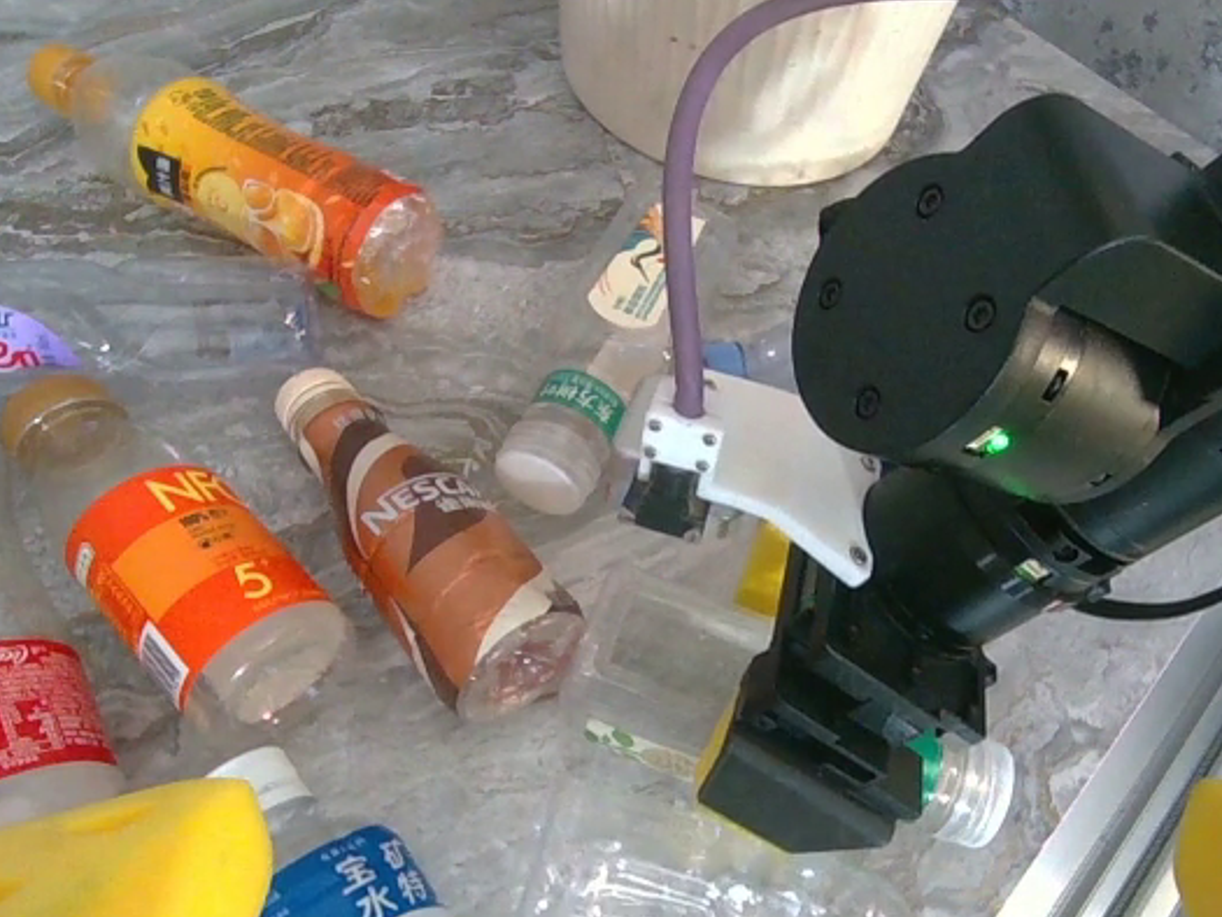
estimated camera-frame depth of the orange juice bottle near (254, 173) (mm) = 393
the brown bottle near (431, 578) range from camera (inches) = 12
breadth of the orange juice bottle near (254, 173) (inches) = 2
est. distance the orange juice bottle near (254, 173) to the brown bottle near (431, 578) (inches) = 8
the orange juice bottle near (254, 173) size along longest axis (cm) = 21
